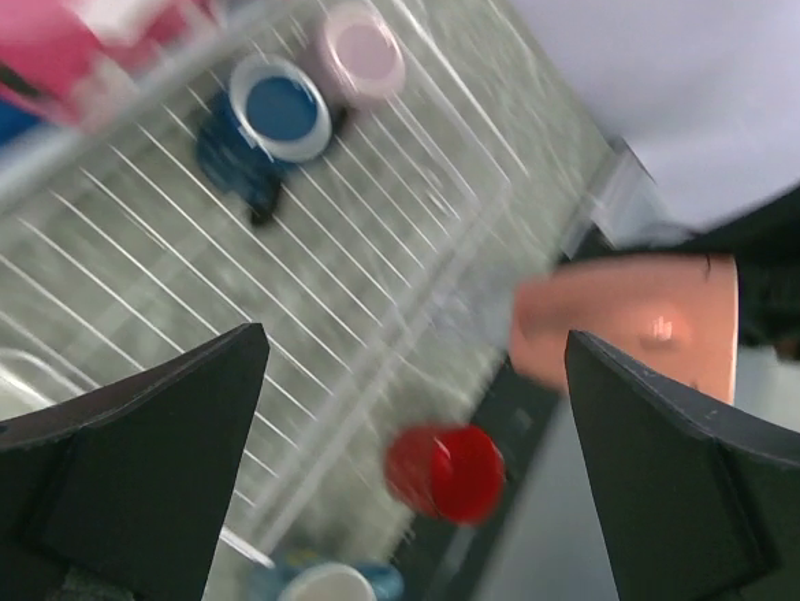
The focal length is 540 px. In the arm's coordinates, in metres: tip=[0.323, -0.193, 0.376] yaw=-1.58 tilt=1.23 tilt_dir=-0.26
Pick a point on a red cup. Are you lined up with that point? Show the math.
Red cup: pixel (442, 470)
Going straight down, the gripper lands at: (186, 392)
Error right in the image ≈ 0.250 m
Error up in the image ≈ -0.069 m
Image right, in the arm's axes = (cos(yaw), sin(yaw)) = (cos(-1.58), sin(-1.58)) = (-0.009, -1.000)
Image up, in the arm's axes = (-sin(yaw), cos(yaw)) = (1.000, -0.009)
Move = error right × image right + error up × image up = 0.250 × (-0.009, -1.000) + (-0.069) × (1.000, -0.009) = (-0.071, -0.249) m
Target = tip + move = (0.323, -0.193) + (-0.071, -0.249) = (0.252, -0.442) m
Length of the move = √((-0.071)² + (-0.249)²) = 0.259 m
Lined up (within 0.02 m)? 0.259 ≥ 0.02, so no
